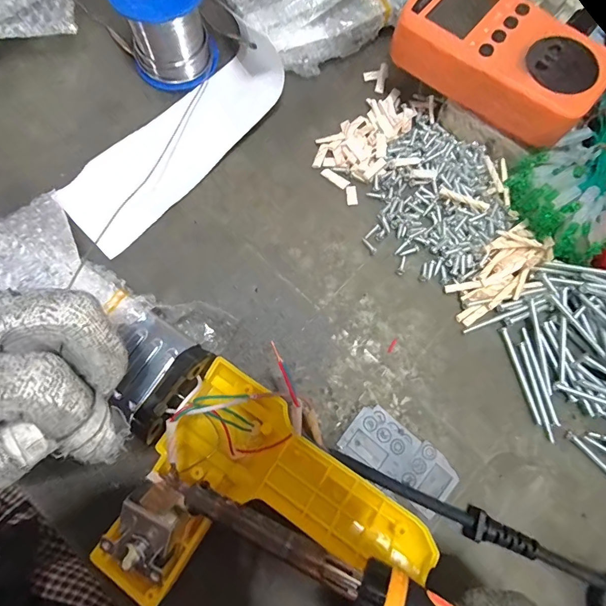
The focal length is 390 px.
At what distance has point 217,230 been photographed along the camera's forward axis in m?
0.271

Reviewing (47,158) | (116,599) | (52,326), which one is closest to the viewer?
(52,326)

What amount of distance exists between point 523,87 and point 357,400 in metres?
0.212

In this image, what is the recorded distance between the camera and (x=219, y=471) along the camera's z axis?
0.228 metres

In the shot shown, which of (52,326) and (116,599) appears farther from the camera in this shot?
(116,599)

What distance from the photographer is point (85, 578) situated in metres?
0.321

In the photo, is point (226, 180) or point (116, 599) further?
point (116, 599)

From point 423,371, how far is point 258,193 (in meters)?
0.167

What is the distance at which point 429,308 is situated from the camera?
10.48 inches

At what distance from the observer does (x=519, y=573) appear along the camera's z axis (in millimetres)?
233

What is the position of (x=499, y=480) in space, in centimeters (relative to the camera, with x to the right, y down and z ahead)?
(11.9, 10.7, 24.4)

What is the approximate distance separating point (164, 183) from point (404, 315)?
19.1 cm

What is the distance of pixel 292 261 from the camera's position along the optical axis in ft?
0.890

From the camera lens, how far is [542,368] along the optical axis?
0.257 meters

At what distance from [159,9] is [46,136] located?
0.404 ft

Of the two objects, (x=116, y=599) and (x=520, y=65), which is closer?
(x=520, y=65)

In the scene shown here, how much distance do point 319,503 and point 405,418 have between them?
74mm

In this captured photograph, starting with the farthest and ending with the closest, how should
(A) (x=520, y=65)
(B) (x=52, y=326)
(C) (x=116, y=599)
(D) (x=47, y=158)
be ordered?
1. (C) (x=116, y=599)
2. (D) (x=47, y=158)
3. (A) (x=520, y=65)
4. (B) (x=52, y=326)

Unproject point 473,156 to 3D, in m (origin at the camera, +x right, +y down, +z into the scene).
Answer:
(0.120, -0.104, 0.279)

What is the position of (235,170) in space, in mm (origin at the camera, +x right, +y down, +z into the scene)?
(-49, -97, 281)

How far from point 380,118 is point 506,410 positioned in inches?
8.55

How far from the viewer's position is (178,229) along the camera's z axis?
0.887ft

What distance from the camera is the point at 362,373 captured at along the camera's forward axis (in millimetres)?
256
